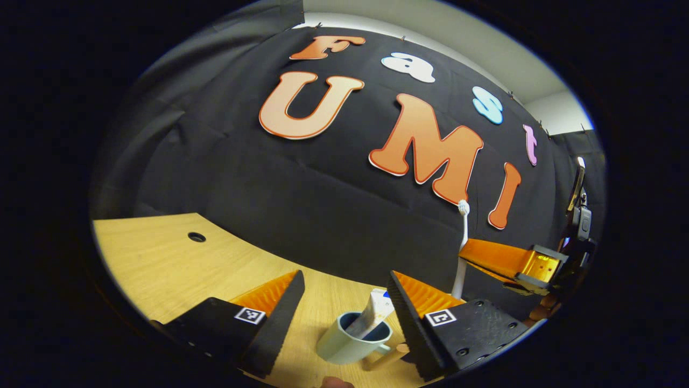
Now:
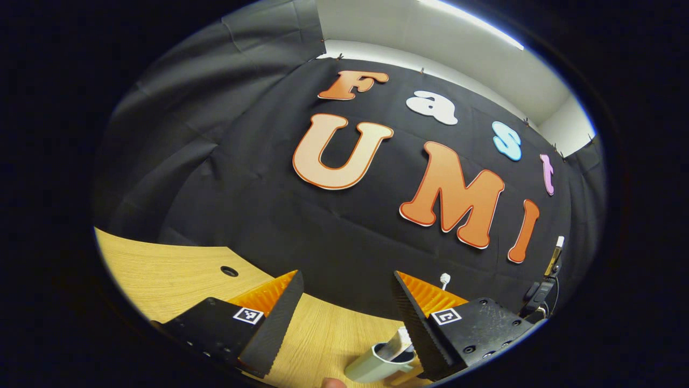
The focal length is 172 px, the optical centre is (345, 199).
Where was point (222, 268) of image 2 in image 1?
[189, 235]
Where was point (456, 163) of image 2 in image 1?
[431, 116]
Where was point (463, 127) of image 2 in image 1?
[441, 86]
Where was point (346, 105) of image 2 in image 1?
[317, 63]
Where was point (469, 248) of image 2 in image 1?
[445, 205]
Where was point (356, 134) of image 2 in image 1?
[324, 87]
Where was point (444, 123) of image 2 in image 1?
[420, 80]
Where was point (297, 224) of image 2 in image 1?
[262, 178]
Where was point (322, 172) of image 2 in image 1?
[287, 123]
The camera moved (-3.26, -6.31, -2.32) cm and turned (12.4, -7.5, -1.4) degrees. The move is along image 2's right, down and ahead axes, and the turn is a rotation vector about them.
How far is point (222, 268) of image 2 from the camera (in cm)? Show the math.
Match in image 1: (189, 235)
Lens distortion: too large to triangulate
Estimated depth ≈ 37.7 cm
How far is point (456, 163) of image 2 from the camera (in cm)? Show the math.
Match in image 1: (431, 116)
Lens distortion: too large to triangulate
Estimated depth ≈ 52.4 cm
